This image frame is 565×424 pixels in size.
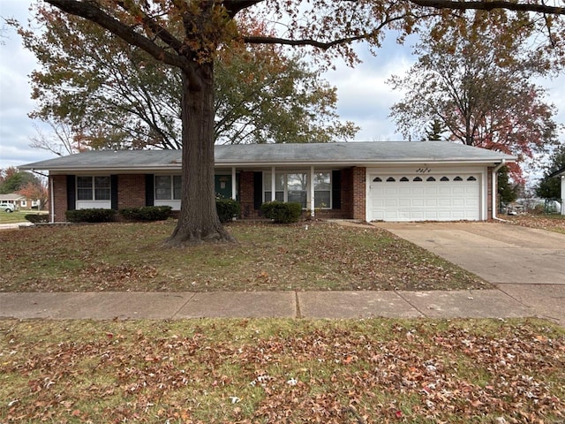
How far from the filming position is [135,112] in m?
22.9

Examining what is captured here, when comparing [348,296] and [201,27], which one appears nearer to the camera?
[348,296]

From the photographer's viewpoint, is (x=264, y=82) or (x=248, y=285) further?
(x=264, y=82)

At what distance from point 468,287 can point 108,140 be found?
83.3 feet

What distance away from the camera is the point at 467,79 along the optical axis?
2412 centimetres

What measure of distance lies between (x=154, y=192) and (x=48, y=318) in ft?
38.4

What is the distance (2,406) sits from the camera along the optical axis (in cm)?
226

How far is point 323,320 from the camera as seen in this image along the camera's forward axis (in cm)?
370

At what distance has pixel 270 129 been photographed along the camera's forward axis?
22.8 m

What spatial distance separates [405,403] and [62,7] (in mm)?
7955

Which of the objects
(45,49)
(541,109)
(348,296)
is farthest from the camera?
(541,109)

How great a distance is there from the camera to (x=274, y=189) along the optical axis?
14156mm

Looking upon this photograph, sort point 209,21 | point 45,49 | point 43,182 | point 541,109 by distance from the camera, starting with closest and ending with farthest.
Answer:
point 209,21 < point 45,49 < point 541,109 < point 43,182

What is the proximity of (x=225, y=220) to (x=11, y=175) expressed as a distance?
262 ft

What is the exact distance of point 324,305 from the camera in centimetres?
422

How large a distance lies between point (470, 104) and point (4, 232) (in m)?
29.0

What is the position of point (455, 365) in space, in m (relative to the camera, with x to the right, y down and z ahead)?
(1.46, 1.29, 2.75)

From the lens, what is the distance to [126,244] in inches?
339

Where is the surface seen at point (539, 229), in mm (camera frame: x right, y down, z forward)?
(9070, 607, 11469)

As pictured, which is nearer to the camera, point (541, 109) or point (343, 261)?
point (343, 261)

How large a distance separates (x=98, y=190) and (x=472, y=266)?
49.6 feet

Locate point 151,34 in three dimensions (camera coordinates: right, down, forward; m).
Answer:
(-2.92, -3.96, 7.25)

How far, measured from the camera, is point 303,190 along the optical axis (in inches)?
579
